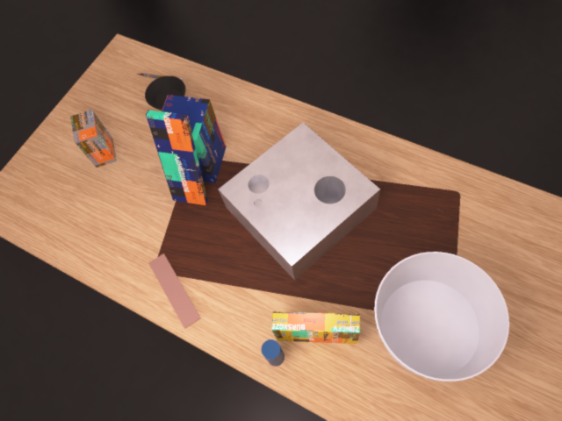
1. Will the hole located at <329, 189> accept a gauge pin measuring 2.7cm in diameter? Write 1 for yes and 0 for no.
1
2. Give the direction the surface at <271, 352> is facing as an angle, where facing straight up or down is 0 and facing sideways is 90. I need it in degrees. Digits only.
1
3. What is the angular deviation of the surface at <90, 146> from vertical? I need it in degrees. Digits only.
0
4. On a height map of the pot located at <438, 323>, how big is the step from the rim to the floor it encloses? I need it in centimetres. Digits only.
9.1
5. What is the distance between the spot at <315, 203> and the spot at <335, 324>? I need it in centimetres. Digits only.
21.2
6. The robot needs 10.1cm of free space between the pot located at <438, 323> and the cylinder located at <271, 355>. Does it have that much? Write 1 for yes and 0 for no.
1
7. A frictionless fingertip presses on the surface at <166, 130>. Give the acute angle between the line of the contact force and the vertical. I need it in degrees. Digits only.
75
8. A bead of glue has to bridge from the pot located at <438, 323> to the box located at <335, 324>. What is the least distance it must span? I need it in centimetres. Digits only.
2.2
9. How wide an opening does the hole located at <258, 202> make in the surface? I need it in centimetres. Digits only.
1.6
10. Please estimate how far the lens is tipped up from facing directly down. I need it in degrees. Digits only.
26
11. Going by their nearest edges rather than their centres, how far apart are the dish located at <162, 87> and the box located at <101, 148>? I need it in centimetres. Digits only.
10.1
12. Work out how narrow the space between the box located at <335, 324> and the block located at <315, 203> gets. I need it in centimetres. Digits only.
7.7
